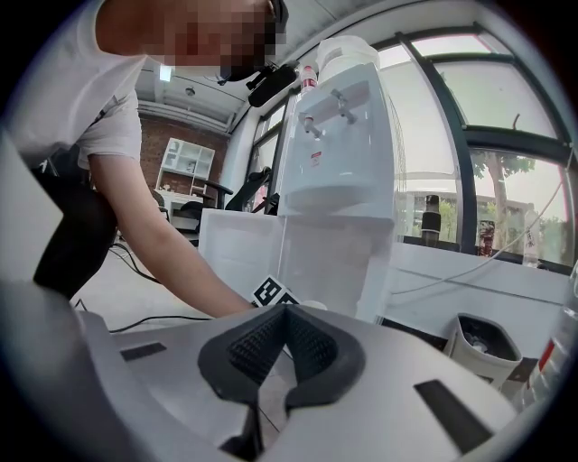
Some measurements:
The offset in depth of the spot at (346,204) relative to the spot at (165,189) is -1910 mm.
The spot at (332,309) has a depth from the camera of 414 mm.
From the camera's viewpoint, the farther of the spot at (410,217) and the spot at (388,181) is the spot at (410,217).
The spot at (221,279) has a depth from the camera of 460 mm.
